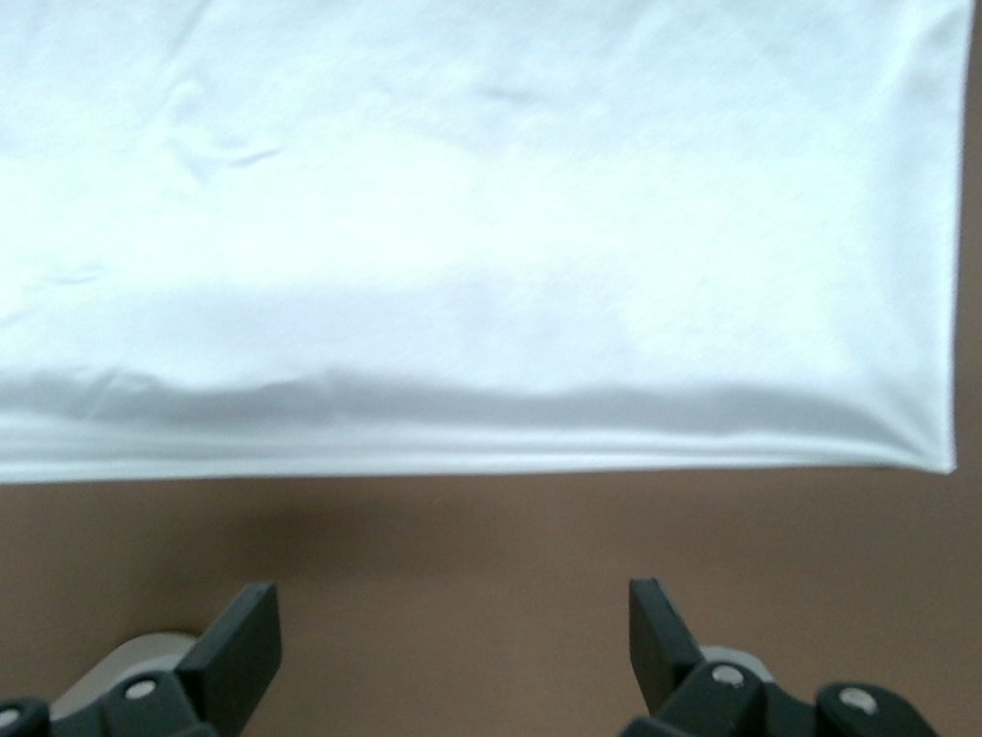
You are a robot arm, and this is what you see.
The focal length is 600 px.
Still short of the cloth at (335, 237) after the jaws advance 13 cm straight ahead? Return a boolean.
Answer:
True
Which horizontal and vertical shift centers the end effector on the cloth? No need to be exact.
Answer:
Left 8 cm, up 11 cm.
